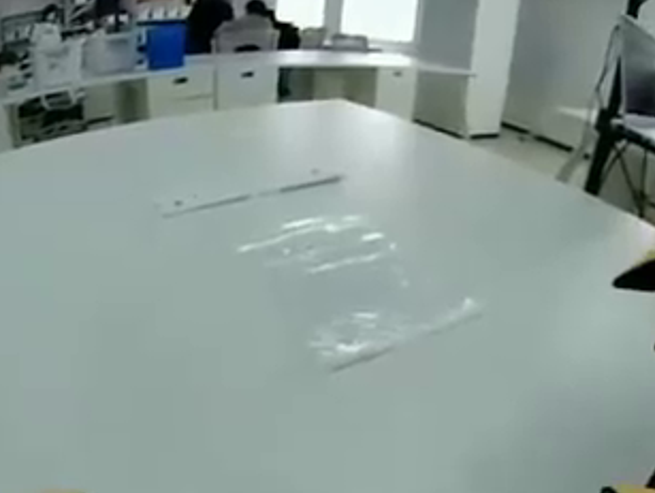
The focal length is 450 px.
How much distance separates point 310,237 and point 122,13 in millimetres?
6008

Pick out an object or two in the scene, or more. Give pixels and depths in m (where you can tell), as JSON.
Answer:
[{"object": "thin white strip", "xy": [250, 191], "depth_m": 0.652}, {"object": "clear resealable bag", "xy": [357, 280]}]

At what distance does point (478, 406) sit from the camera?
1.007 ft

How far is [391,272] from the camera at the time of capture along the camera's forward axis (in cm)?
47.2

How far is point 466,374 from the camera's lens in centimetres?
33.7

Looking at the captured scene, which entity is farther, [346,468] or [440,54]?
[440,54]

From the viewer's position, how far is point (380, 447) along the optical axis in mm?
272

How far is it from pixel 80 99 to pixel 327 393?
4547 millimetres

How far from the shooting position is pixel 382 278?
46.0 centimetres

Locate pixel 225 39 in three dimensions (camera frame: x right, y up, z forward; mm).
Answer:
(-950, 1932, 3823)

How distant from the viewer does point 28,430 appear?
24.9 cm

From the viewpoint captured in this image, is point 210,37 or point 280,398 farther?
point 210,37

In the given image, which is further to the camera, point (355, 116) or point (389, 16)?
point (389, 16)

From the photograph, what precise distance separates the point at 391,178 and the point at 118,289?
48.0 centimetres

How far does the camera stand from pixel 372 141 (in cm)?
95.8

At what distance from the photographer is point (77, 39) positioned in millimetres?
1937

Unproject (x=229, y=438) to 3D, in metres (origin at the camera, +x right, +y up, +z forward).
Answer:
(-0.065, -0.123, 0.270)

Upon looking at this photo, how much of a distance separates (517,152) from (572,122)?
0.838m
